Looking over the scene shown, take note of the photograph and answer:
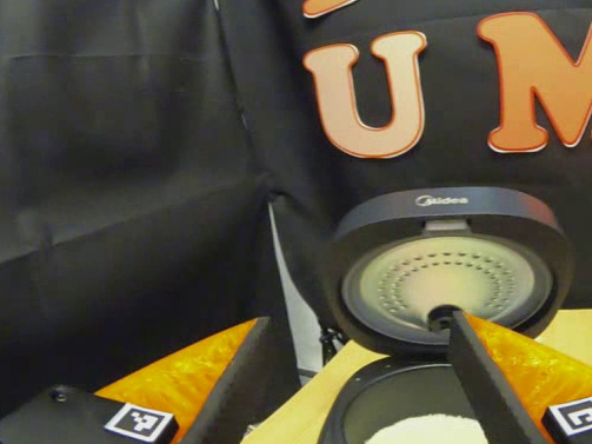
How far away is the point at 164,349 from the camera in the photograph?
78.0 centimetres

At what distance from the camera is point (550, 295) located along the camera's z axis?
28.0 cm

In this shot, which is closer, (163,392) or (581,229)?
(163,392)

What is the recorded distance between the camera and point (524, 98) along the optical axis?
0.550 meters

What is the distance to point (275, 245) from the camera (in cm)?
116.4

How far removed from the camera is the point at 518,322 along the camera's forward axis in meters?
0.322

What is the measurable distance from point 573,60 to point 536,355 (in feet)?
2.163

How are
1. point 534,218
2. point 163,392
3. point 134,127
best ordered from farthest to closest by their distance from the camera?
1. point 134,127
2. point 534,218
3. point 163,392

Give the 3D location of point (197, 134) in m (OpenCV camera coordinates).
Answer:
(-0.247, -0.233, 0.878)

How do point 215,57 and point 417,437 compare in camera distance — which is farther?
point 215,57

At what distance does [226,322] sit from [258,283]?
0.572 ft

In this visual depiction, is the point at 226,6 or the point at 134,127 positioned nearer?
the point at 134,127

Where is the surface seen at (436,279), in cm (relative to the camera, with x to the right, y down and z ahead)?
(12.7, 6.4, 32.9)

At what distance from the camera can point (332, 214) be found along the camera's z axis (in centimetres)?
105.0

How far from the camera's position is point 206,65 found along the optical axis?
90.8 cm

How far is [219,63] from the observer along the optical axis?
0.954 m

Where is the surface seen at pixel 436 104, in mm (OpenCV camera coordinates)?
(276, -261, 671)

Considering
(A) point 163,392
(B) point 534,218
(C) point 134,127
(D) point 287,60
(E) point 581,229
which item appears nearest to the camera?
(A) point 163,392

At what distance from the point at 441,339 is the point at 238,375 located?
1.097 feet

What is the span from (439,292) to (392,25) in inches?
25.09

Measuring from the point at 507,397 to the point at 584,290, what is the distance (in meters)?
0.741

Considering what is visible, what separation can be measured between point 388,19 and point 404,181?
405 millimetres

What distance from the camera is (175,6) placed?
0.807 m
